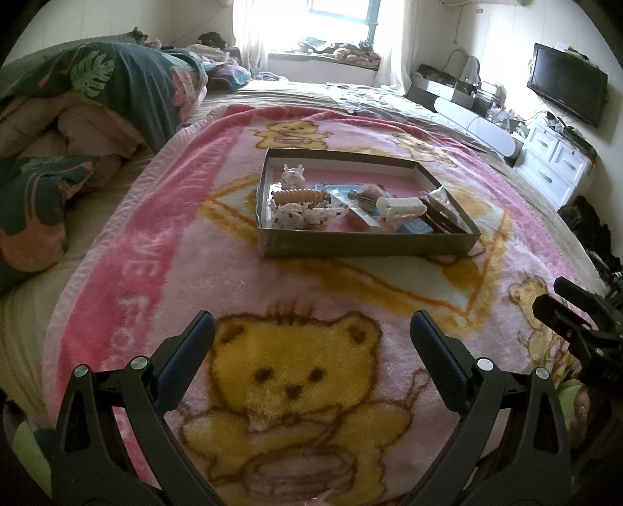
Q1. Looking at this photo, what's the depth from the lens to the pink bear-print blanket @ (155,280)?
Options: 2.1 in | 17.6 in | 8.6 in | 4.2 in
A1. 8.6 in

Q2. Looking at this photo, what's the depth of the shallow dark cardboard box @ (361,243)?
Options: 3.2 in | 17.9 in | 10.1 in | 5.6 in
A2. 10.1 in

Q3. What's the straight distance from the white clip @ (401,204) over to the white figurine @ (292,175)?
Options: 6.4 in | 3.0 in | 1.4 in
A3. 6.4 in

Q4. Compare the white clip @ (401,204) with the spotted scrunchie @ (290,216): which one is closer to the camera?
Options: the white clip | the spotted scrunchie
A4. the spotted scrunchie

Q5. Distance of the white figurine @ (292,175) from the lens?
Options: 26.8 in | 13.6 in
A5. 13.6 in

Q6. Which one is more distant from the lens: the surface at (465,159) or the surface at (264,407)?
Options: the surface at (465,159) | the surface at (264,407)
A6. the surface at (465,159)

